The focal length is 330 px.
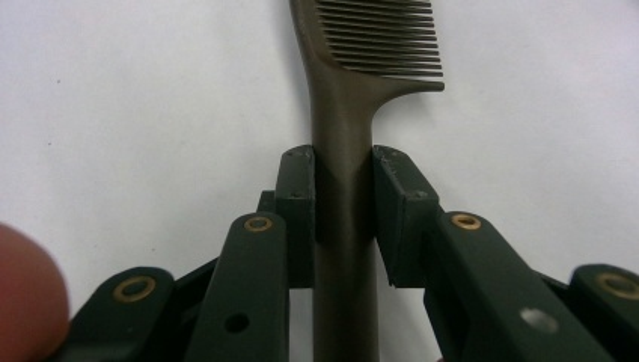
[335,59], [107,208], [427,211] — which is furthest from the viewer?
[107,208]

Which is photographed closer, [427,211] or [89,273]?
[427,211]

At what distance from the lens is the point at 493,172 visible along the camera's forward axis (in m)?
0.117

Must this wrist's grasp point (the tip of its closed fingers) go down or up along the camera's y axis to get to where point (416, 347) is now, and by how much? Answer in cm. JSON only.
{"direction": "down", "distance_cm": 4.7}

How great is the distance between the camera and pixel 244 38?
0.431 ft

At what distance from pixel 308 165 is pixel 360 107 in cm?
2.3

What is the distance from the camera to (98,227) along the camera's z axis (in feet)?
0.375

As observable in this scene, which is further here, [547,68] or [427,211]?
[547,68]

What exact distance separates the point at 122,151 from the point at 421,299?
11.8 centimetres

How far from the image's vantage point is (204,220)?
0.375ft

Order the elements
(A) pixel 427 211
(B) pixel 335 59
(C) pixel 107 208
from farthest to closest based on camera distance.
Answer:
(C) pixel 107 208 > (B) pixel 335 59 > (A) pixel 427 211

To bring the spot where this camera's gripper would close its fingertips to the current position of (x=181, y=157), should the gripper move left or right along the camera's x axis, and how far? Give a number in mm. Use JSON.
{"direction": "left", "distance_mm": 59}

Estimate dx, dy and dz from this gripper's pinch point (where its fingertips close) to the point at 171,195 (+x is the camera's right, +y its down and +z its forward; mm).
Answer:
(-62, -1, 4)

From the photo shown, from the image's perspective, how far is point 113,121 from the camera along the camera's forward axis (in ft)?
0.405

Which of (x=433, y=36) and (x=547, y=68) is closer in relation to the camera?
(x=433, y=36)

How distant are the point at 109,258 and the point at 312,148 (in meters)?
0.080

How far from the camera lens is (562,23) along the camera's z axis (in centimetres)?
13.1

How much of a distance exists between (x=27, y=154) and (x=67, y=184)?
2.0 centimetres

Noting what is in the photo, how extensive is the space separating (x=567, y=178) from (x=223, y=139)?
0.125m

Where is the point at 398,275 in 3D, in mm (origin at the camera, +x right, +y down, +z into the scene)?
(19, 23, 79)

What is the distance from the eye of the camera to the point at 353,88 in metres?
0.092

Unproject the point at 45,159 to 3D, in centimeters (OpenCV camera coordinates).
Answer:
(-10.1, -0.8, 12.0)

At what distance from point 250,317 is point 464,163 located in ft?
0.321

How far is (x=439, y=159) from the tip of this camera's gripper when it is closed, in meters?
0.038

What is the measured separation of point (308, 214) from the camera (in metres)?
0.075

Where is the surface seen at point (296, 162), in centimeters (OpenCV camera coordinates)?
(-0.6, -0.5, 9.1)

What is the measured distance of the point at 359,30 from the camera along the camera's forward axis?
0.095 meters
